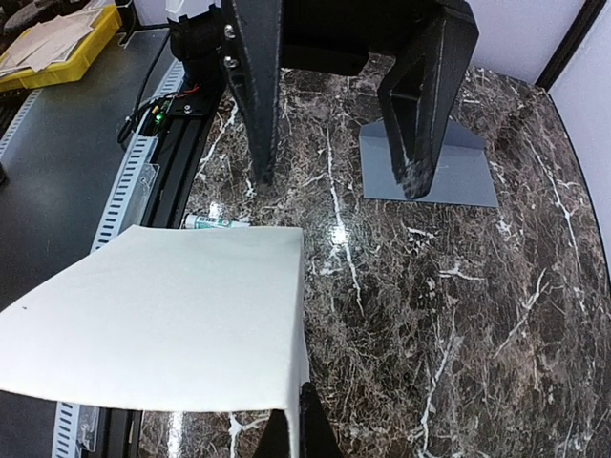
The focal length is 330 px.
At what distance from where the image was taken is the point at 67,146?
46.7 cm

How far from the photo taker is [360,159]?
18.14 inches

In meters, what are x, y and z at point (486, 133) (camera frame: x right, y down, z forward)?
(0.338, -0.172, 0.499)

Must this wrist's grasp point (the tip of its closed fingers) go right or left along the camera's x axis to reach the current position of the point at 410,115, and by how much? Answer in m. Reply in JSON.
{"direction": "right", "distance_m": 0.051}

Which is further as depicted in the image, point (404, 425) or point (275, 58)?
point (404, 425)

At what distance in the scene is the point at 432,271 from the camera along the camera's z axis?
15.50 inches

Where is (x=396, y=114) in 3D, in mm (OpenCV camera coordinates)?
(45, -52, 136)

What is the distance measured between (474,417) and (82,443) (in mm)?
483

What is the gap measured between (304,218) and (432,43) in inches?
12.81

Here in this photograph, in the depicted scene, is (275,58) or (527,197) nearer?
(275,58)

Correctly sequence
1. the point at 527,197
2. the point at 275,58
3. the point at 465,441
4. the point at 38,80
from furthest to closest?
the point at 38,80 → the point at 527,197 → the point at 465,441 → the point at 275,58

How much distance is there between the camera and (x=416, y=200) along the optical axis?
43.4cm

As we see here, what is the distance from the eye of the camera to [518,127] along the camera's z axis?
0.511 meters

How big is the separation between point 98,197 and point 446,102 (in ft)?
1.555

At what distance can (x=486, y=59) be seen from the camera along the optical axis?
0.590 m

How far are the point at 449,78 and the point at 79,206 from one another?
1.630 feet

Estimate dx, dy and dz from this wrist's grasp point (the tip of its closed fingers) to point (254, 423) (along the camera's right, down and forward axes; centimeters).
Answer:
(-4.7, 16.0, 22.2)

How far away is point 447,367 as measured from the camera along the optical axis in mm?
342

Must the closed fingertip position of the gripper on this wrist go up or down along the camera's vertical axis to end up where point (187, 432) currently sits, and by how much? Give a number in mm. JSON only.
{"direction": "down", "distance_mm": 178}

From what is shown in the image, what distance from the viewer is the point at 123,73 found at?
1.779 ft

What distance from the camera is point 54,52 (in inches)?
19.25

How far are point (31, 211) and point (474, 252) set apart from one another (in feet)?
2.229

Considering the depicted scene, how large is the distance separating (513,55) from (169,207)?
78.3 cm

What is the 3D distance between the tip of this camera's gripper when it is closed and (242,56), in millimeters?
111

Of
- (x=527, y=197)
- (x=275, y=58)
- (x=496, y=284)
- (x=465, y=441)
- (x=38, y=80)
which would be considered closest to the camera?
(x=275, y=58)

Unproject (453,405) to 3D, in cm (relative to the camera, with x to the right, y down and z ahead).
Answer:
(18.9, 21.0, 32.3)
